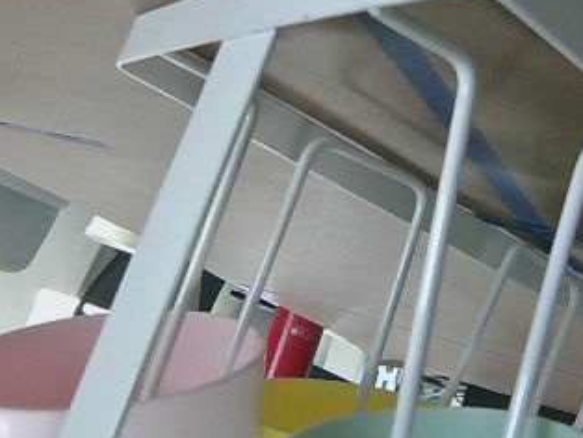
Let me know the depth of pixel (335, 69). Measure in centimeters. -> 21.2 centimeters from the camera.
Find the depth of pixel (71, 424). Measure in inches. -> 6.5 inches.
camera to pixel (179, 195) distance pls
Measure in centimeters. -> Roughly 16.9 centimeters.
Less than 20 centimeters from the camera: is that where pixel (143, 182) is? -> No
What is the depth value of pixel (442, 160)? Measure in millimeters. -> Close to 251 millimeters.
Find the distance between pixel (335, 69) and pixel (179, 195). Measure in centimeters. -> It's about 6.3 centimeters.
